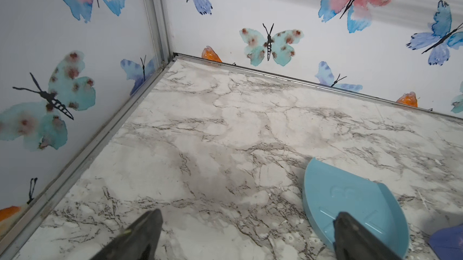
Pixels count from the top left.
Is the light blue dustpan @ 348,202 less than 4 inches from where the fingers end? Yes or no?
no
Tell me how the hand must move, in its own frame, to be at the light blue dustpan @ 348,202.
right by 6.0 inches, down by 5.5 inches and forward by 4.8 inches
